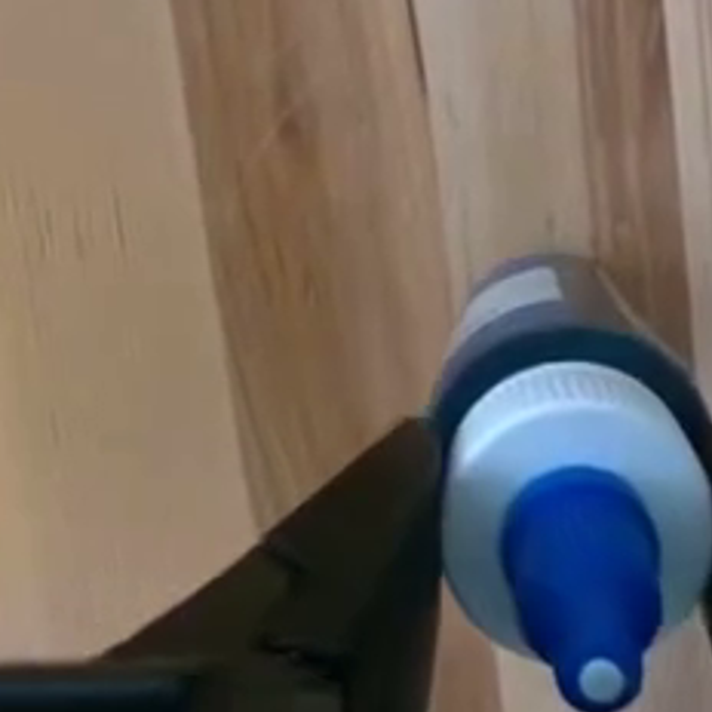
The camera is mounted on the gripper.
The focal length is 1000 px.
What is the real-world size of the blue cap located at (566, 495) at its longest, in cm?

2.1 centimetres end to end.

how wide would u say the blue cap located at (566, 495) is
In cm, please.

Around 1.2 centimetres, I'd say.

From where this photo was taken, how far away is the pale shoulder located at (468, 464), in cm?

The depth is 9.0 centimetres.

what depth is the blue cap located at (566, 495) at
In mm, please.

The blue cap located at (566, 495) sits about 86 millimetres away.

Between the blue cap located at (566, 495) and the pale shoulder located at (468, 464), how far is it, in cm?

Roughly 1.0 centimetres in a straight line.

